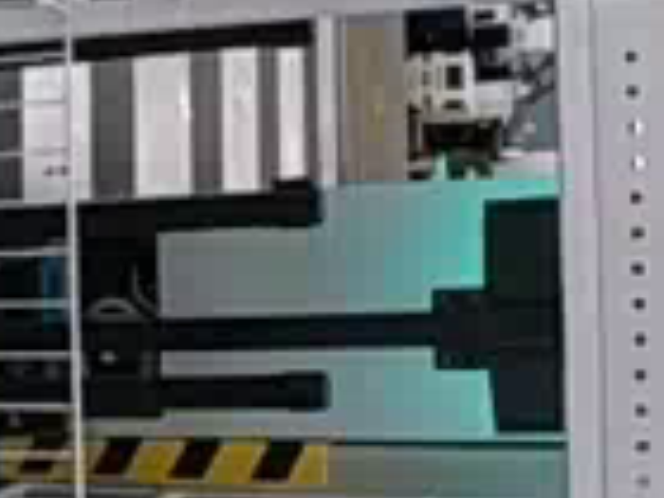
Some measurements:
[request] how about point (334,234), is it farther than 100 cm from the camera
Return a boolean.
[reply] True
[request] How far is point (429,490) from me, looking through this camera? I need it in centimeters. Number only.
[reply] 213
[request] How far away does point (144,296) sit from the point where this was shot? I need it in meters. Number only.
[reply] 2.30
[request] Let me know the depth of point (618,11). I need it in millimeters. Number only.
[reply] 480
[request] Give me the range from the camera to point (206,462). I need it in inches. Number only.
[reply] 85
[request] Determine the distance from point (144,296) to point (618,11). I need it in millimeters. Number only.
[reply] 1917
